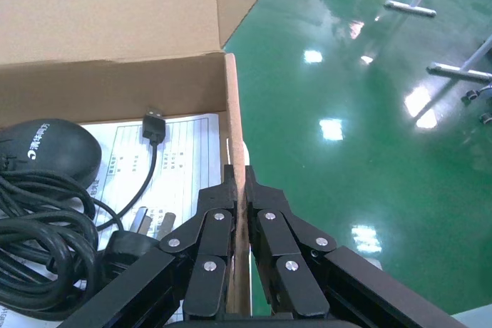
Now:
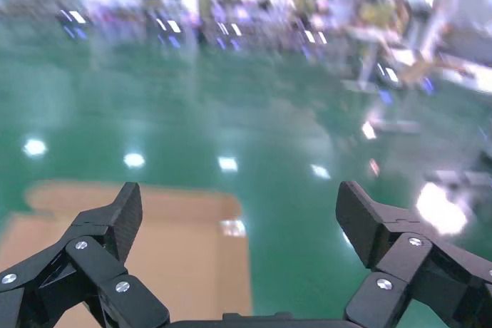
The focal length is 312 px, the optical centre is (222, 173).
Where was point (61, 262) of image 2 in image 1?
on the gripper
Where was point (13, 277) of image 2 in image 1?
on the gripper
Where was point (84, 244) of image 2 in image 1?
on the gripper
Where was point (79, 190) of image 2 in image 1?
out of view
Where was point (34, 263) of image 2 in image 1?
on the gripper
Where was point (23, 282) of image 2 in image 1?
on the gripper
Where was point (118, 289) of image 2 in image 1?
on the gripper
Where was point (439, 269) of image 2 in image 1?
on the gripper
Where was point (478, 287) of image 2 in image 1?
on the gripper
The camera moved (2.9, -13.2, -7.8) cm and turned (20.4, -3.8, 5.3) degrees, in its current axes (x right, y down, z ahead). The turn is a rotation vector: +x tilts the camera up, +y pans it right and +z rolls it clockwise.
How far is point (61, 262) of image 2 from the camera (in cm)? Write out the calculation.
Same point in image 1: it moves with the camera, so can't triangulate
Depth by eye ≈ 9.9 cm
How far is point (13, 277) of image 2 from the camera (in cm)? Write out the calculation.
Same point in image 1: it moves with the camera, so can't triangulate
Depth by eye ≈ 8.8 cm
